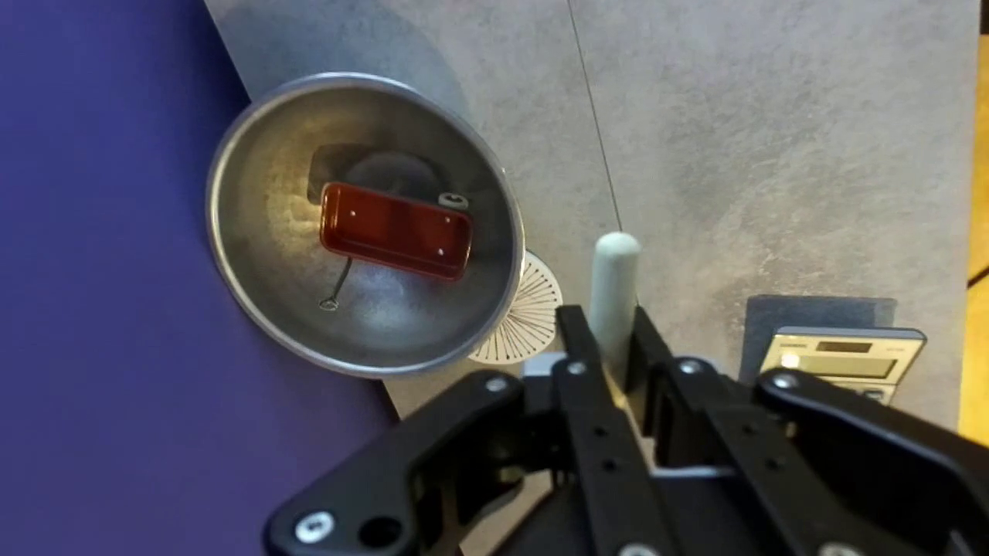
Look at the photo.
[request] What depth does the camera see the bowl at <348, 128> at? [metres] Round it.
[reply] 0.37 m
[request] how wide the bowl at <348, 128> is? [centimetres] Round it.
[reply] 19 cm
